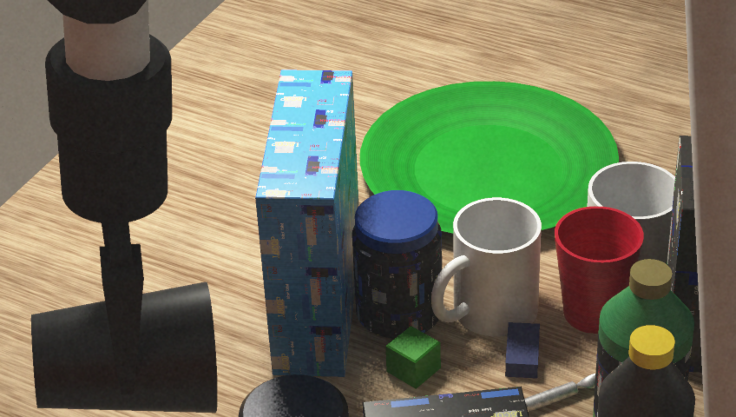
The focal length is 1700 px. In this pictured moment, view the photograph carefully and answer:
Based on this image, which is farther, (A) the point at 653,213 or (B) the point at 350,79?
(A) the point at 653,213

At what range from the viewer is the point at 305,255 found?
1.31m

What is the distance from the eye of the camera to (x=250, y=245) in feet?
4.99

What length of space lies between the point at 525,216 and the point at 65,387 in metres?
0.51

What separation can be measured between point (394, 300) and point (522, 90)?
36.0 centimetres

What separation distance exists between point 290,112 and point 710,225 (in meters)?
0.48

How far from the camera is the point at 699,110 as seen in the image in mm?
914

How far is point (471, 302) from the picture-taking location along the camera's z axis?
140.5cm

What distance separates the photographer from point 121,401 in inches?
40.48

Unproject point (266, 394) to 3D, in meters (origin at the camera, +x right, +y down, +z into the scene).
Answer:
(-0.079, 0.145, 1.325)

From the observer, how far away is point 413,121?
1.64 m

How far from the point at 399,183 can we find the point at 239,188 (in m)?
0.15

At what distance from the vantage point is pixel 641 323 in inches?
48.86

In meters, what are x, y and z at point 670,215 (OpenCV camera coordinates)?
(0.252, 0.005, 1.420)

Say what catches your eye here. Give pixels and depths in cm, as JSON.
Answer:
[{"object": "jar", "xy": [396, 261], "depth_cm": 136.0}, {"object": "box", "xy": [309, 222], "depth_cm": 128.7}]

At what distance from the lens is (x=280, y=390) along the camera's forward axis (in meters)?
1.33

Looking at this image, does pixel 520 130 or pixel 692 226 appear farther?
pixel 520 130

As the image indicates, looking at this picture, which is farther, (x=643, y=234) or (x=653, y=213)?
(x=653, y=213)
